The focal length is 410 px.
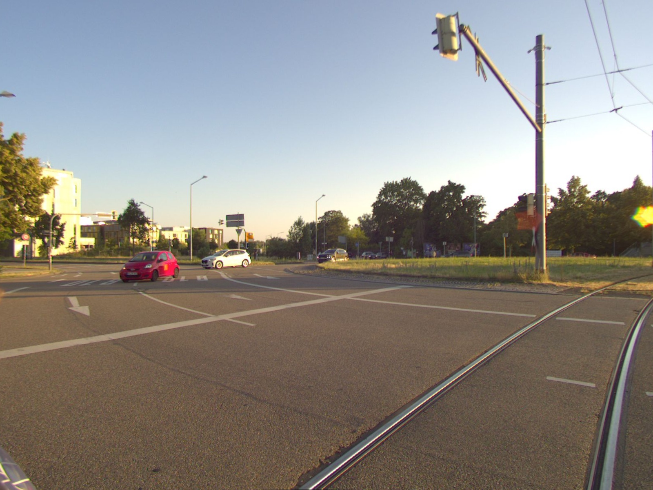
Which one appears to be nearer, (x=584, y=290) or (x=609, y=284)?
(x=584, y=290)

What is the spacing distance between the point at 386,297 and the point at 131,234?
73503 millimetres

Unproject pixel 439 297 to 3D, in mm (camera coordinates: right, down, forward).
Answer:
(2990, 1345, 10968)

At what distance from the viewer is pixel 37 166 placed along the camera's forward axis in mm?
26770

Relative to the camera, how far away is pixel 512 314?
322 inches

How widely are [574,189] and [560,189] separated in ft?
6.36

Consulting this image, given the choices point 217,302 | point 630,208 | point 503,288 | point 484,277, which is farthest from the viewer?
point 630,208

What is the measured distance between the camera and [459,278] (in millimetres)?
15875

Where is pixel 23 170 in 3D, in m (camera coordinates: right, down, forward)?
(-20.27, -4.80, 26.44)

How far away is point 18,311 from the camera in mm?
9412

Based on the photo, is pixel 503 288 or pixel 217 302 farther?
pixel 503 288

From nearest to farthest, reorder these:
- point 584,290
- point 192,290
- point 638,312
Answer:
point 638,312 → point 584,290 → point 192,290

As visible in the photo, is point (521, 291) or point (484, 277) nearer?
point (521, 291)

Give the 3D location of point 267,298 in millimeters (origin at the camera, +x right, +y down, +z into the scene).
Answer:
(-1661, 1456, 11430)

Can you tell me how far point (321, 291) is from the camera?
1302 centimetres

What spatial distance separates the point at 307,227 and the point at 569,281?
6065 centimetres

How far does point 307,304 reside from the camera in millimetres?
9864

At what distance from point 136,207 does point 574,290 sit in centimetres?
7518

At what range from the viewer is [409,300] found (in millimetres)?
10412

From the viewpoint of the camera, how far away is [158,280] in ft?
63.8

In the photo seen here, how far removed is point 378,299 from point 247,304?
3.35m

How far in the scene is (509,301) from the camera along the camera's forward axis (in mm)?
10023

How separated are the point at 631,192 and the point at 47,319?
75.7 metres
